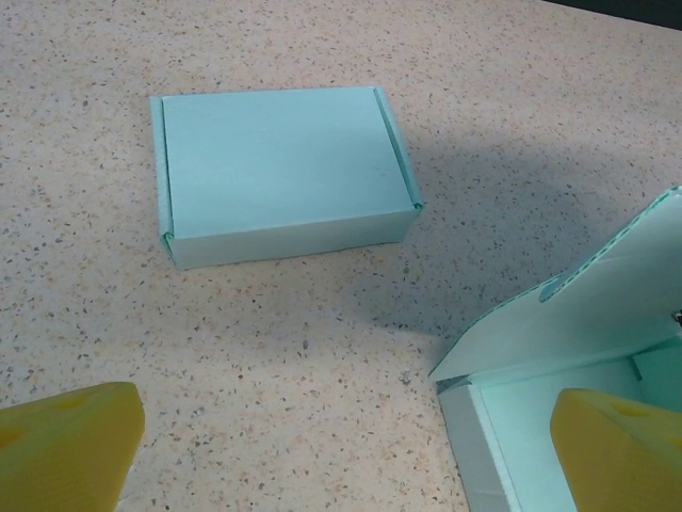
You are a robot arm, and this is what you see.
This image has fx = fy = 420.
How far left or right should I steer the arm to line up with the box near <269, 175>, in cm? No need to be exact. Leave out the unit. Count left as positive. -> 5
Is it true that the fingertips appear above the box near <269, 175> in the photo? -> no
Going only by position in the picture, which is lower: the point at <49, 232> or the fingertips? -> the fingertips
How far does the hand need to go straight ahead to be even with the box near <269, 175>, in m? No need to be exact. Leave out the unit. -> 0.17
